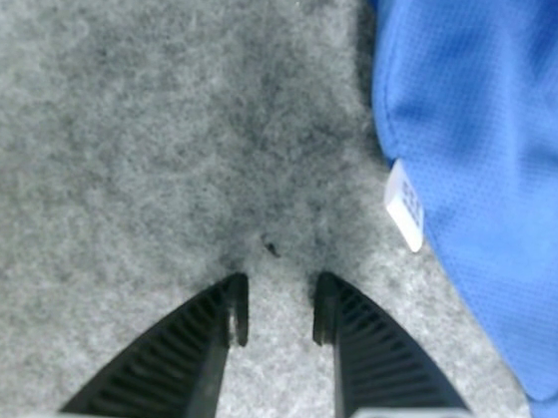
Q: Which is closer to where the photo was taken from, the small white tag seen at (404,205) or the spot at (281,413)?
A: the small white tag seen at (404,205)
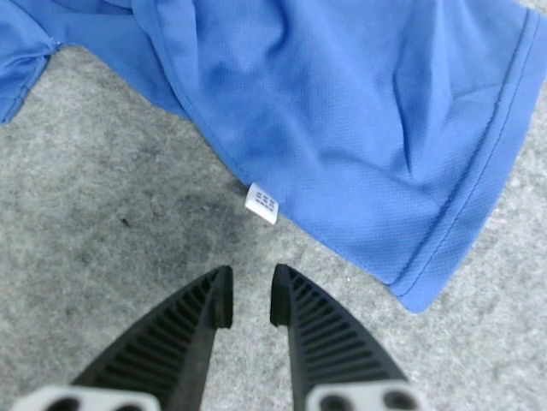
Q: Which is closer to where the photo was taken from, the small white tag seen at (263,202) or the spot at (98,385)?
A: the spot at (98,385)
